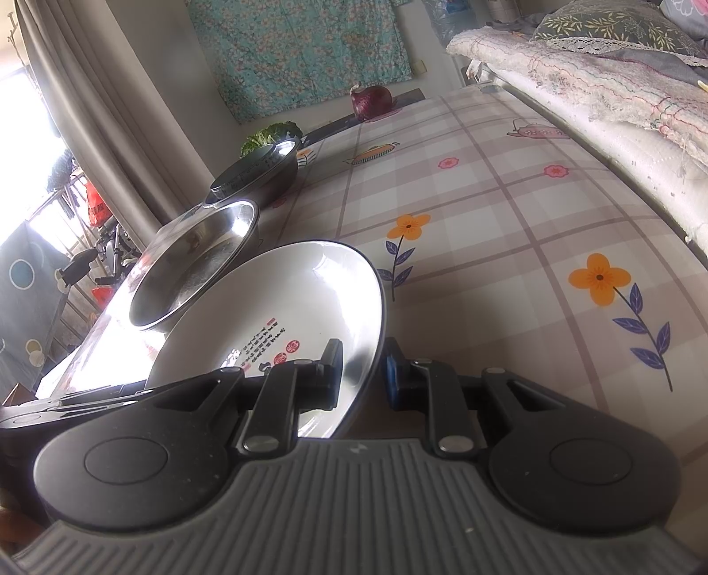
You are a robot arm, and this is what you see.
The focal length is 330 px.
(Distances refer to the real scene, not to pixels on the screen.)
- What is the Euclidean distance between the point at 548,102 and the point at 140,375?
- Somewhere around 54.7 cm.
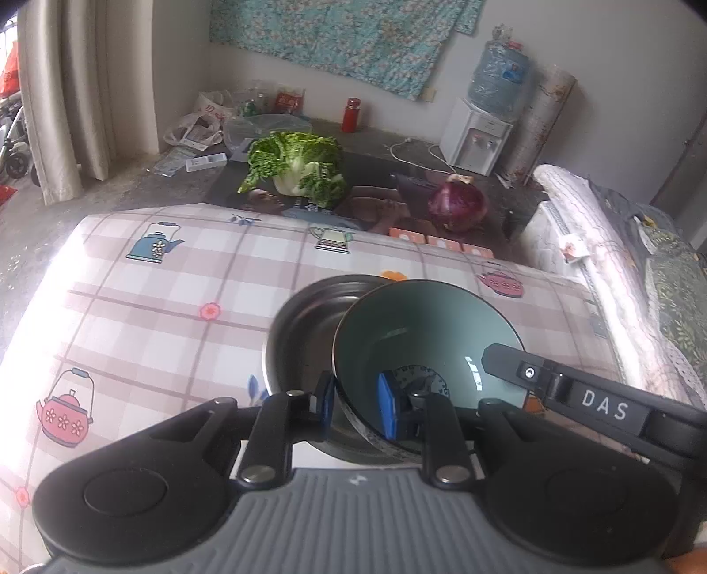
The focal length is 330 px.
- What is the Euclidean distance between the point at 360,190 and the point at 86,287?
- Somewhere around 46.5 cm.
